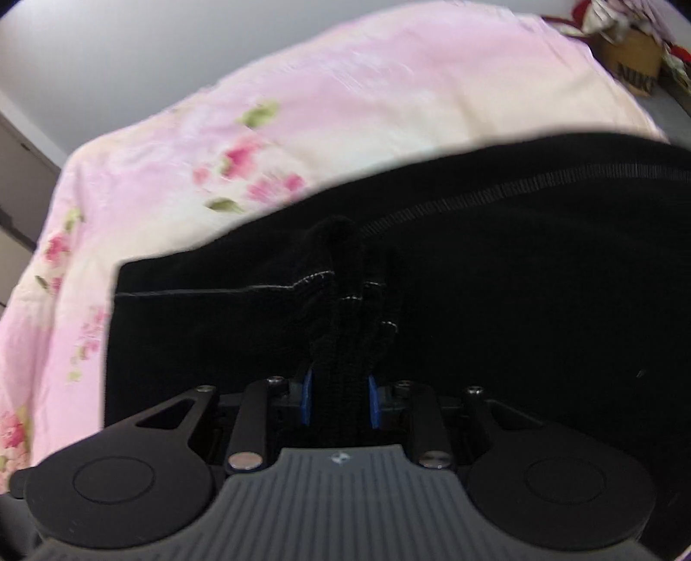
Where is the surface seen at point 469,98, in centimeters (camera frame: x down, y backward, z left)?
(-15.9, -21.0, -10.0)

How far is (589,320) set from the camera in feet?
0.405

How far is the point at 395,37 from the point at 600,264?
1.132 feet

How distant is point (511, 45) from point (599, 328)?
28.1 centimetres

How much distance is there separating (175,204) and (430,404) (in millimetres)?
335

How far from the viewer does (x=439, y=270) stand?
159 mm

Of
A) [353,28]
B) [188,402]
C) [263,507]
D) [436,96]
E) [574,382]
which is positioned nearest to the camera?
[263,507]

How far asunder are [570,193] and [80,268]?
579mm

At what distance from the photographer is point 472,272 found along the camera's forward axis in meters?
0.153

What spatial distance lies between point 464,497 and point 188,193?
0.354 m

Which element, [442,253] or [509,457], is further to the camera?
[442,253]

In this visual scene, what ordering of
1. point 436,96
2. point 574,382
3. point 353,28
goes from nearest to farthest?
1. point 574,382
2. point 436,96
3. point 353,28

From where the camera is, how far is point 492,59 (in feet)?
0.704

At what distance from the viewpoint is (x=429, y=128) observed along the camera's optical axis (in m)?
0.215

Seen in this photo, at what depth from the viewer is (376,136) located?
0.233 metres

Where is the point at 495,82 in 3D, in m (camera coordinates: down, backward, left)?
(-0.178, -0.204, -0.126)

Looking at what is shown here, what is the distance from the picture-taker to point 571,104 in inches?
6.62

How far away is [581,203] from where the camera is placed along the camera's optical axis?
141 millimetres

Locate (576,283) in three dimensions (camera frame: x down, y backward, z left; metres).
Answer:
(-0.006, -0.130, -0.115)

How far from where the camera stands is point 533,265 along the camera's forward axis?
0.142 m

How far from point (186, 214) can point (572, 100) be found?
1.197 ft

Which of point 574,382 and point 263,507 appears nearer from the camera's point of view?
point 263,507
